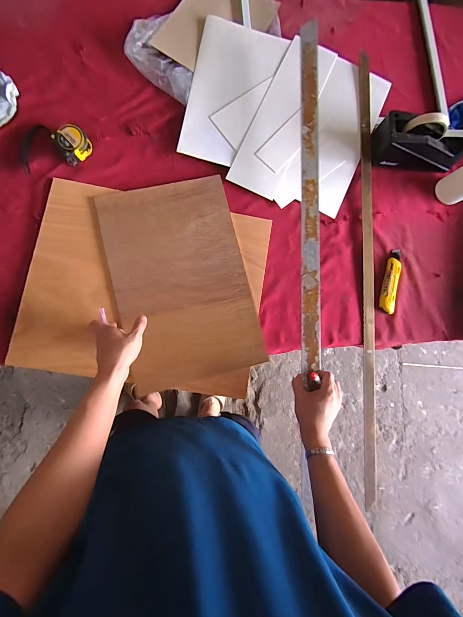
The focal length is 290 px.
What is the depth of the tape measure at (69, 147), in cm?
61.9
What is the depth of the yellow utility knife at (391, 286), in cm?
66.6
